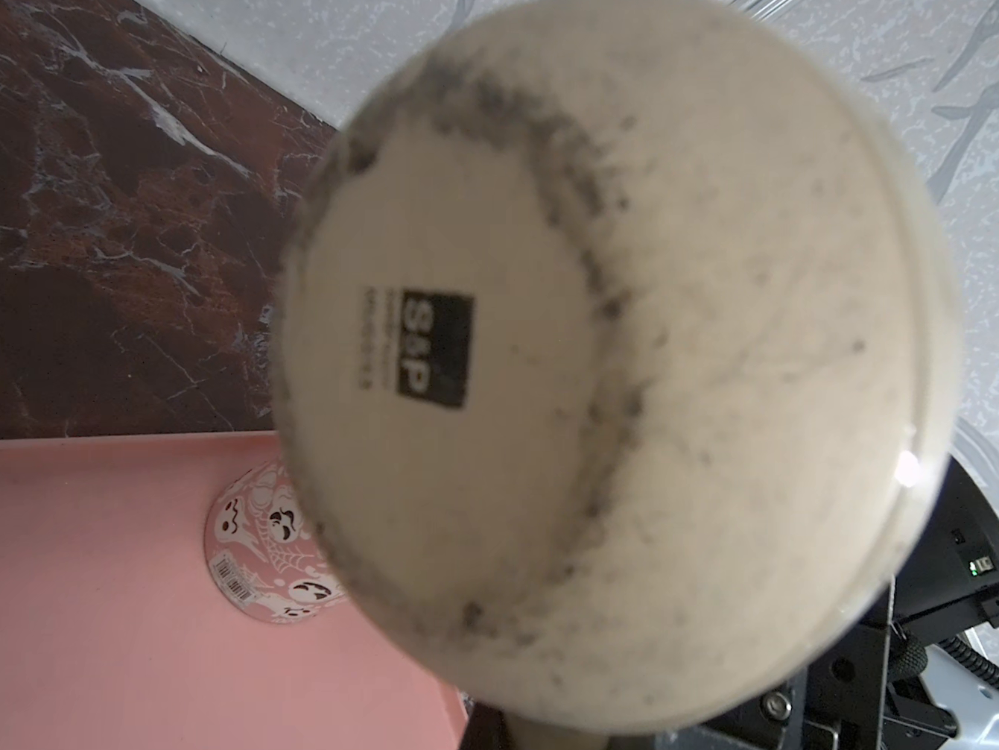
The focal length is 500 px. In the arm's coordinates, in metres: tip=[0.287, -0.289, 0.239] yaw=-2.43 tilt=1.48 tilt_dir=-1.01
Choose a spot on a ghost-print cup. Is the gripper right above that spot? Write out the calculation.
Ghost-print cup: pixel (258, 559)
Spot straight below the gripper: below the image
Error right in the image ≈ -0.004 m
Error up in the image ≈ 0.115 m
Image right, in the arm's axes = (cos(yaw), sin(yaw)) = (cos(-2.43), sin(-2.43)) = (-0.757, -0.653)
Image up, in the arm's axes = (-sin(yaw), cos(yaw)) = (0.653, -0.757)
Move = error right × image right + error up × image up = -0.004 × (-0.757, -0.653) + 0.115 × (0.653, -0.757) = (0.078, -0.084) m
Goal = tip + move = (0.287, -0.289) + (0.078, -0.084) = (0.365, -0.373) m
Length of the move = √(0.078² + (-0.084)²) = 0.115 m
Lined up (within 0.02 m)? 0.115 ≥ 0.02, so no
